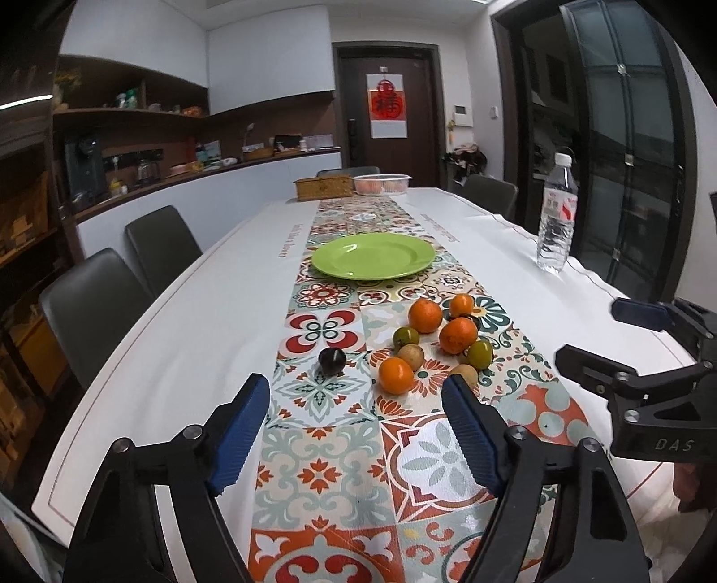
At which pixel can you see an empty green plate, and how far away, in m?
(373, 261), 0.478 m

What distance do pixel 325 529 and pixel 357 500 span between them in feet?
0.101

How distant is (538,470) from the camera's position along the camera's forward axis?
0.168 ft

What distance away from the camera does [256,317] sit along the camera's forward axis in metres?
0.362

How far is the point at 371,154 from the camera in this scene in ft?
7.488

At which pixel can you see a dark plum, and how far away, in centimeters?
(331,361), 25.5 centimeters

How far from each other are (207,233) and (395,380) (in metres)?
1.630

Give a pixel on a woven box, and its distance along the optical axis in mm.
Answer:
[324, 187], 1123 mm

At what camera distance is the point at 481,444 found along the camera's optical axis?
0.071 metres

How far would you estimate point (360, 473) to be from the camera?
172 millimetres

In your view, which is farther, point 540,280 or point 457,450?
point 540,280

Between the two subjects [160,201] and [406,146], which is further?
[406,146]

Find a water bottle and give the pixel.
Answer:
(557,220)

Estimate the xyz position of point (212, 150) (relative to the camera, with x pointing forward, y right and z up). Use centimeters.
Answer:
(192.5, -127.1, 136.5)

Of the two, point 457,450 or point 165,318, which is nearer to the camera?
point 457,450

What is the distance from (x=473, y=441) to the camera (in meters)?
0.077

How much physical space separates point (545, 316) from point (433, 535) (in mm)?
305

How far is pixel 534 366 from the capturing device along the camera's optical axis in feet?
0.776

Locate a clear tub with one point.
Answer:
[381,184]

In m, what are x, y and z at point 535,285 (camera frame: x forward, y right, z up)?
(0.378, 0.291, 0.030)

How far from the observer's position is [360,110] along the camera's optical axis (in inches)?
80.90

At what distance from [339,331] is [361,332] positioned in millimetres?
27
